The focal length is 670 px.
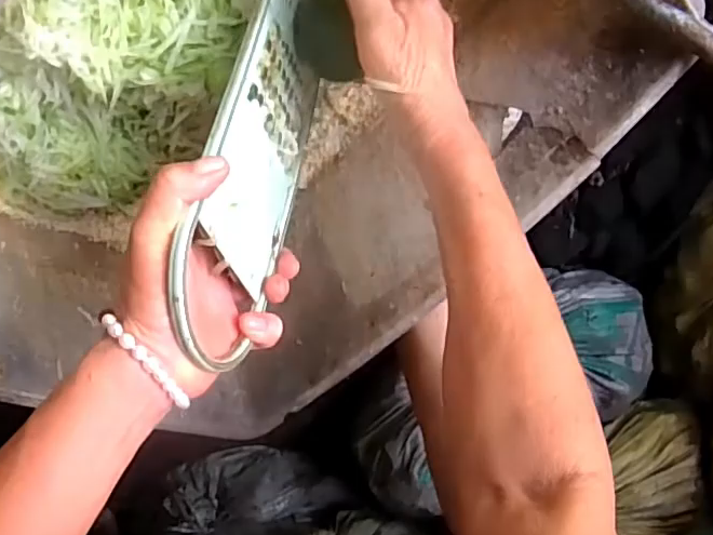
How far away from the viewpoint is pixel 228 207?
331 mm

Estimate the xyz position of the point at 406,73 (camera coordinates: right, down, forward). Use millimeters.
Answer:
(29, -101, 341)

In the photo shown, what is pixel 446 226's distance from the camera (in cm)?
35.0

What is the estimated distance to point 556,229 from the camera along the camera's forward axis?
817mm

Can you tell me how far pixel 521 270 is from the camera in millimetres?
331

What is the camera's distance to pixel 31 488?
25.4cm

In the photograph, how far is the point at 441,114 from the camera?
0.346 meters

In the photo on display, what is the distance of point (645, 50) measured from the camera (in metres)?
0.394

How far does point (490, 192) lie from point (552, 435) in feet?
0.416

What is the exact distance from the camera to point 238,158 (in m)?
0.340

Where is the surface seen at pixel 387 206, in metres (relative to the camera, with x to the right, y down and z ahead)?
(0.024, -0.046, 0.509)

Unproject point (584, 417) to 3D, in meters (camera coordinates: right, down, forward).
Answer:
(0.114, 0.074, 0.308)

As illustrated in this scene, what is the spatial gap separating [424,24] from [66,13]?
0.695 feet

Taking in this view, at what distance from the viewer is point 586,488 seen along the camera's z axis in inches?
11.27

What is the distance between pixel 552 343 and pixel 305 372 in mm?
255

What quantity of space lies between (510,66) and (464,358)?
0.236 m
